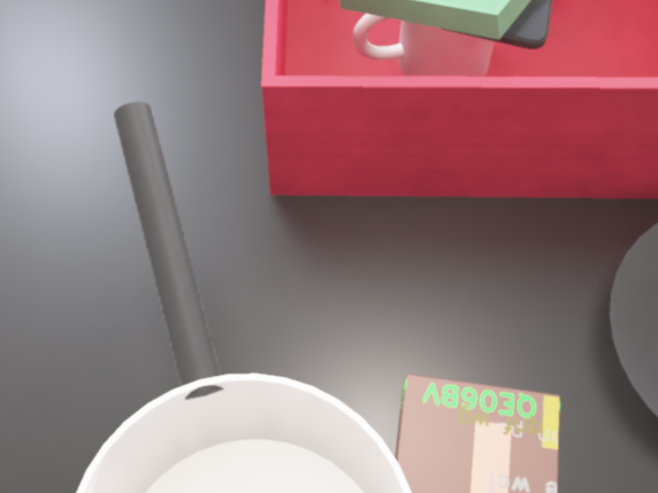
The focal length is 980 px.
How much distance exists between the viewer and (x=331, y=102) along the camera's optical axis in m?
0.585

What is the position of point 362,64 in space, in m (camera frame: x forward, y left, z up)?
(0.728, -0.025, 0.134)

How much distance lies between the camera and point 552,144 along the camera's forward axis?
2.040 ft

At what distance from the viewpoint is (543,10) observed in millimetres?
638

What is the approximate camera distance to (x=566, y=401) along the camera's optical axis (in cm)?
60.7

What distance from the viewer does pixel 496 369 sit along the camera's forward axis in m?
0.616

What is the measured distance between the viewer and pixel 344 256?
2.143 ft

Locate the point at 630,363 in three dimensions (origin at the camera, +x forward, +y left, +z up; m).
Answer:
(0.596, -0.179, -0.070)

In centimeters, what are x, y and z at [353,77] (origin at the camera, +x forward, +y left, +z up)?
(57.4, -1.4, 9.9)

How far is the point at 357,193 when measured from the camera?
0.674 metres

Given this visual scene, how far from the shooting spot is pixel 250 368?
0.614 metres

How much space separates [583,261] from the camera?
654 millimetres
